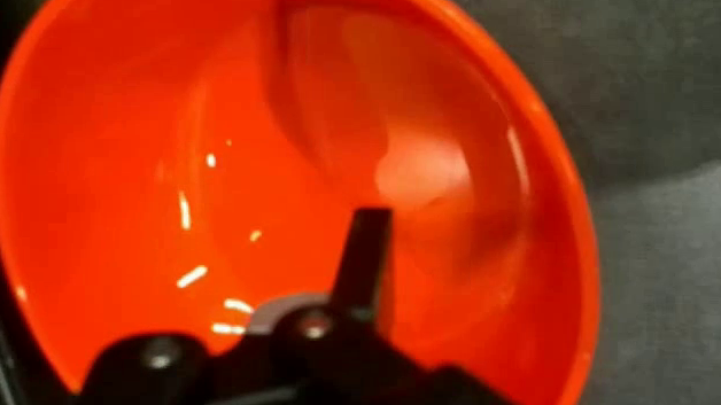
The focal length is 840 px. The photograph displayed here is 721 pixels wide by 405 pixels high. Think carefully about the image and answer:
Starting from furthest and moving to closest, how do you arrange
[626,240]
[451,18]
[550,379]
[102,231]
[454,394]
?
[102,231], [626,240], [550,379], [451,18], [454,394]

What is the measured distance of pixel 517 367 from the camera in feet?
0.639

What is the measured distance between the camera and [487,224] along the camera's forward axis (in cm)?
20.7

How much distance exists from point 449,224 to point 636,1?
71 millimetres

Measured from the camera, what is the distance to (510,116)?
189mm

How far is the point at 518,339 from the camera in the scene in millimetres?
200

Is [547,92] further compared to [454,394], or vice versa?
[547,92]

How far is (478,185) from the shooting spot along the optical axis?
0.671 ft

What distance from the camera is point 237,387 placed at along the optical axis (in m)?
0.114

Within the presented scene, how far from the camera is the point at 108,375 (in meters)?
0.107

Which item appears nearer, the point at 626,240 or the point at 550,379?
the point at 550,379

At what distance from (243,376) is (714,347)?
0.131 m

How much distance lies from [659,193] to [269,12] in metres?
0.102

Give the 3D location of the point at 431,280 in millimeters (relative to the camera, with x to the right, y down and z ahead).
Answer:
(19, 20, 218)

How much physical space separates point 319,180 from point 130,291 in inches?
2.19

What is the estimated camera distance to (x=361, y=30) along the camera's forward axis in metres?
0.199

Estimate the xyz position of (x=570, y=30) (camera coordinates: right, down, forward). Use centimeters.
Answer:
(4.7, -3.9, 18.4)

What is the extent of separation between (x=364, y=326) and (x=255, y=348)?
0.015 metres

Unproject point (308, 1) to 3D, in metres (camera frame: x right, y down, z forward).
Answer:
(-0.012, -0.047, 0.197)

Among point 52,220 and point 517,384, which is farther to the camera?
point 52,220

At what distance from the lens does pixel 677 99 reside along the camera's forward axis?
180mm

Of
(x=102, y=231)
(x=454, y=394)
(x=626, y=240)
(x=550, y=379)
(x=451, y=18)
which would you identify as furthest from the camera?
(x=102, y=231)
